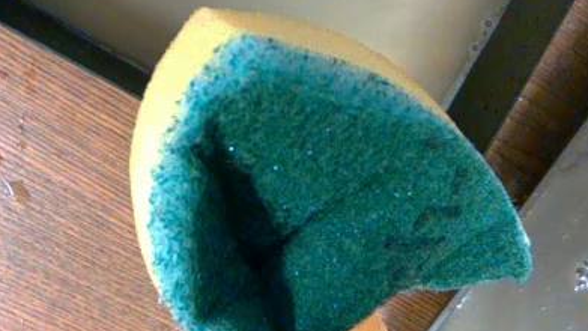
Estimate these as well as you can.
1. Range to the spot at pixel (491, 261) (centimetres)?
7.8 centimetres
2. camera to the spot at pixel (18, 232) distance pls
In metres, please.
0.194 metres
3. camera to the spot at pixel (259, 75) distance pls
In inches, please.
2.4 inches
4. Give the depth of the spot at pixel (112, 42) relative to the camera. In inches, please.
7.3 inches
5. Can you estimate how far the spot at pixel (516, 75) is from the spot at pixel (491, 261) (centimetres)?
10.7 centimetres
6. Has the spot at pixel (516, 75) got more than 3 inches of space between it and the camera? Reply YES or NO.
YES
